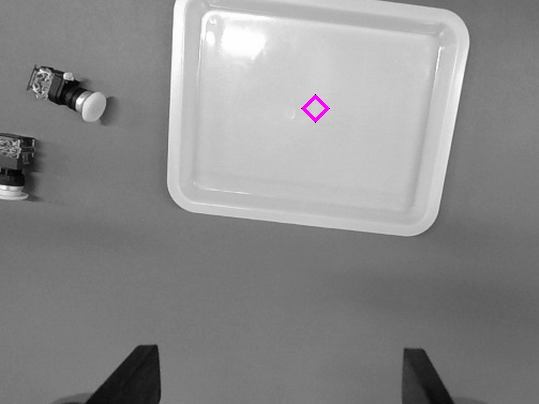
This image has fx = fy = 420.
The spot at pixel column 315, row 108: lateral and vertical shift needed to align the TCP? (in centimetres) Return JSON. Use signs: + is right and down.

{"right_cm": 1.8, "down_cm": -13.8}

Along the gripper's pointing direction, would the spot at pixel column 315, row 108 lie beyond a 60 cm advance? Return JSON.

{"answer": false}

